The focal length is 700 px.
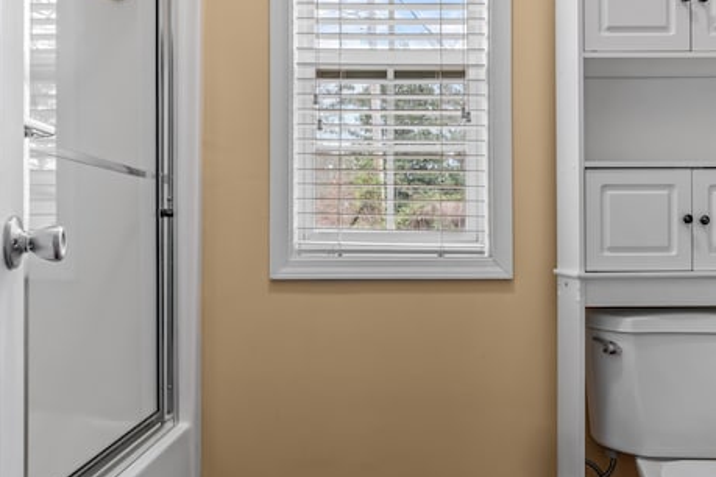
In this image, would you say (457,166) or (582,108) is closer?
(582,108)

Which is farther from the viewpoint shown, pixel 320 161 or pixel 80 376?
pixel 320 161

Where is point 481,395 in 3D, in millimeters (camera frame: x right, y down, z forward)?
(341, 433, 1930)

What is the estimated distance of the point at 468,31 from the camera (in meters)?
1.95

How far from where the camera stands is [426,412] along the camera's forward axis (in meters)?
1.94

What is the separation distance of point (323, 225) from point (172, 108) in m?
0.51

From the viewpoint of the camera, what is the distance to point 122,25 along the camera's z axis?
1591 mm

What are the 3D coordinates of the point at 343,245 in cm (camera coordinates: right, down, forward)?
(-4, 2, 196)

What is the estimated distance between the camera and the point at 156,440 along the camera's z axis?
1.72 m

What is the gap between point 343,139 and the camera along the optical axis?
1957 mm

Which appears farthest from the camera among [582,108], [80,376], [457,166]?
[457,166]

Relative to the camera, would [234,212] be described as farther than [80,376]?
Yes

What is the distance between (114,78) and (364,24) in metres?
0.72

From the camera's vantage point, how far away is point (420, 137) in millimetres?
1952

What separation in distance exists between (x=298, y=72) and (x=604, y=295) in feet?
3.32

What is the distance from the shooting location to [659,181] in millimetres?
1653

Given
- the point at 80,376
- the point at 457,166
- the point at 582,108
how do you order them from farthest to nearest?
the point at 457,166 > the point at 582,108 > the point at 80,376

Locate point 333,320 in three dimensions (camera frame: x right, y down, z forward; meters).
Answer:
(-0.07, 0.23, 1.94)

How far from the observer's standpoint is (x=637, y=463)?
1760 mm

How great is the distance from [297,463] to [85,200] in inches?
37.6

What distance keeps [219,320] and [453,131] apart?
2.73 ft

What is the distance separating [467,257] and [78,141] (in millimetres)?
1028

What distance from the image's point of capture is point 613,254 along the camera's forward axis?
166 cm
